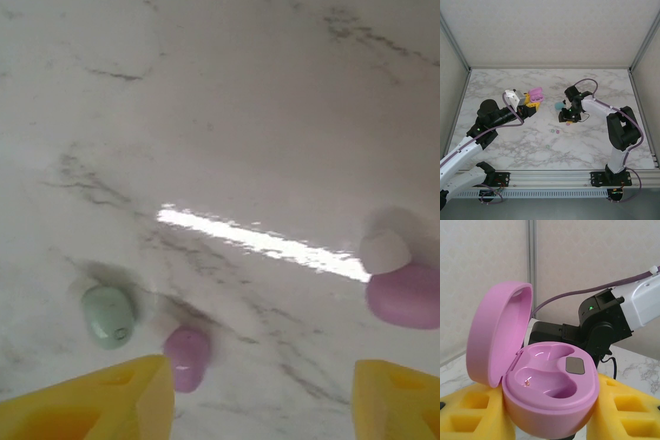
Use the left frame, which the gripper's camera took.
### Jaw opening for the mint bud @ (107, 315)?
1.5 centimeters

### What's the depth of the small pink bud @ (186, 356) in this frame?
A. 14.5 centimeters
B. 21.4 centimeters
A.

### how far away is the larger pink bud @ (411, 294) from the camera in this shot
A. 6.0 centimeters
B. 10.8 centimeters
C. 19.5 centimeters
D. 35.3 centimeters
B.

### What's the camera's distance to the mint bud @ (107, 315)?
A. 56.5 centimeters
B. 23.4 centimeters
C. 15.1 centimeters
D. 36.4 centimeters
C.

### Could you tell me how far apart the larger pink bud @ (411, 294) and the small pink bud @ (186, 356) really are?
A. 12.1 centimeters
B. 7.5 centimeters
B.

